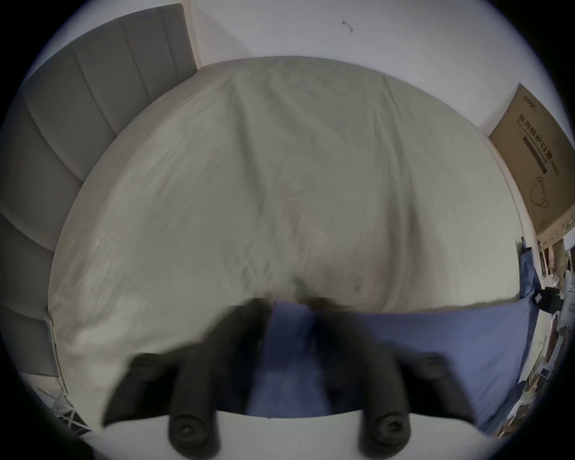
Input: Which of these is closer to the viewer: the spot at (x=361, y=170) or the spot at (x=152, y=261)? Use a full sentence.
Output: In this photo, of the spot at (x=361, y=170) and the spot at (x=152, y=261), the one closer to the camera is the spot at (x=152, y=261).
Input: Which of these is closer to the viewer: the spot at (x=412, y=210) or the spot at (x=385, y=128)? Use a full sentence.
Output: In this photo, of the spot at (x=412, y=210) and the spot at (x=385, y=128), the one closer to the camera is the spot at (x=412, y=210).
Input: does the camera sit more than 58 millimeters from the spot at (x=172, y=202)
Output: yes
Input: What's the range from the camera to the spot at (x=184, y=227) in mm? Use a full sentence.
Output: The spot at (x=184, y=227) has a depth from the camera of 127 millimeters.
